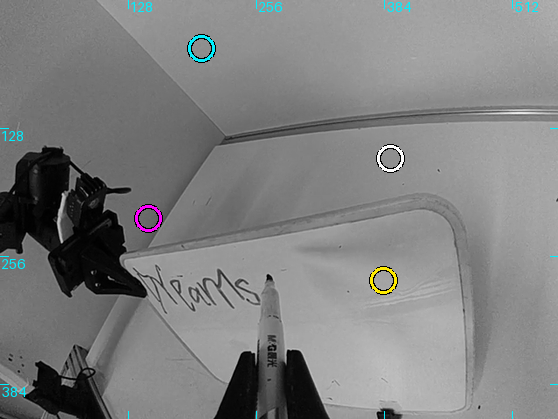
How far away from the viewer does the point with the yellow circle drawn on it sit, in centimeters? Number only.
15

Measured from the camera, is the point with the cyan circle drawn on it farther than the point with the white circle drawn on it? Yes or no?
Yes

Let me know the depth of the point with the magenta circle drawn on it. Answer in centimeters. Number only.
76

